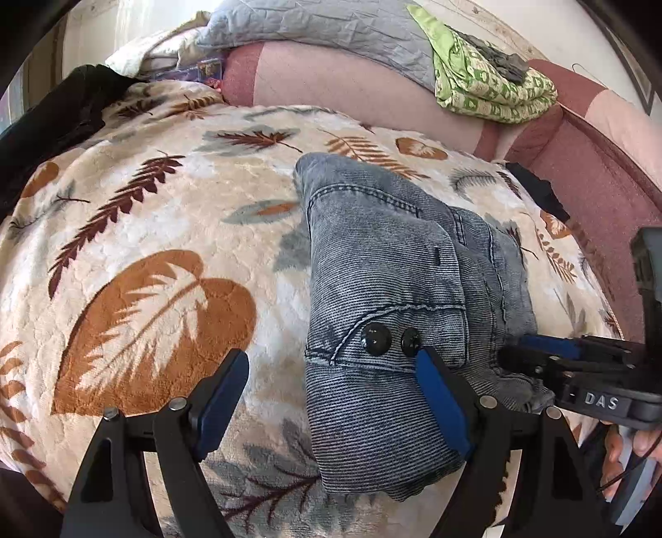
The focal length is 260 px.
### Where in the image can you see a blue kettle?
No blue kettle visible.

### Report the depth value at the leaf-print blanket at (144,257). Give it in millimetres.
Roughly 153 millimetres.

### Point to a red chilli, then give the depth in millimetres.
Not visible.

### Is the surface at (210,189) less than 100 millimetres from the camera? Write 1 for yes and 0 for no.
0

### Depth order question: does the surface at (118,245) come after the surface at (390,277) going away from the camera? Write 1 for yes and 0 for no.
1

